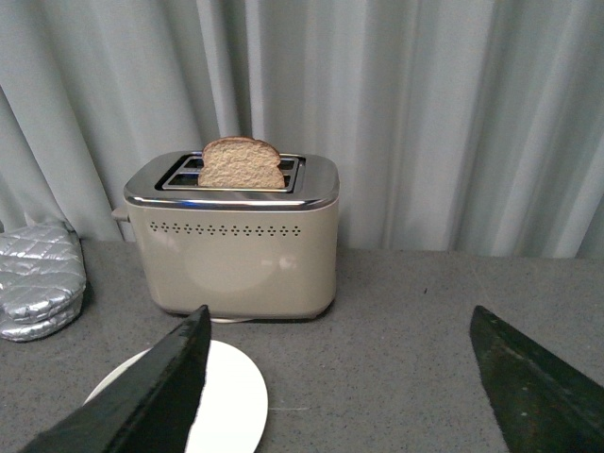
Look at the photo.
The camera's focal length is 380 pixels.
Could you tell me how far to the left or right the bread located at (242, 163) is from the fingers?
left: 7.9 cm
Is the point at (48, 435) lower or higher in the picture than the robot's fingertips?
lower
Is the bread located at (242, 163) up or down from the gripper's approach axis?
down
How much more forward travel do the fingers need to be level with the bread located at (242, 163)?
roughly 34.2 cm
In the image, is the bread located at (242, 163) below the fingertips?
no
